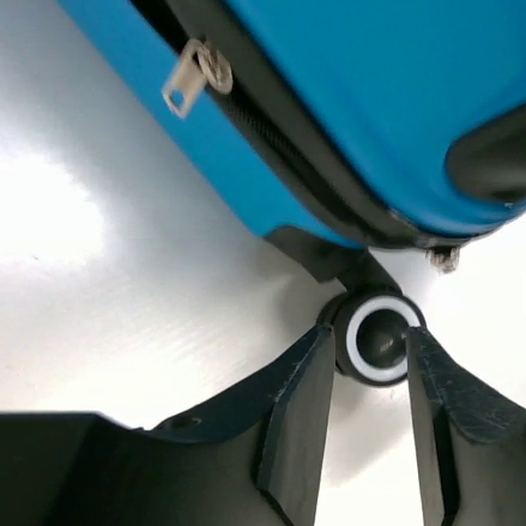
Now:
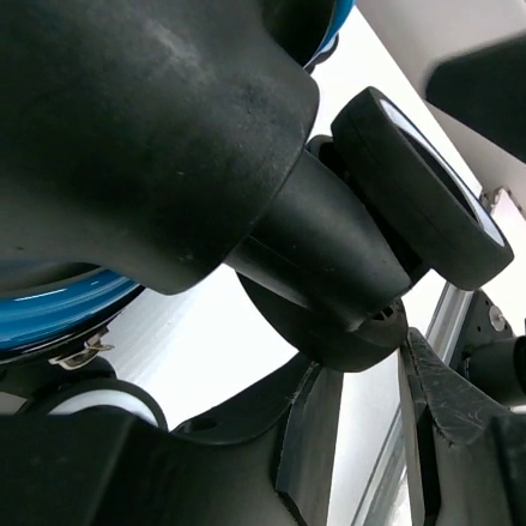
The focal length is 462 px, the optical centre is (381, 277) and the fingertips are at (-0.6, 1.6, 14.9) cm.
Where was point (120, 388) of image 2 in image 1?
[405, 302]
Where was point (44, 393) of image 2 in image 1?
[362, 289]
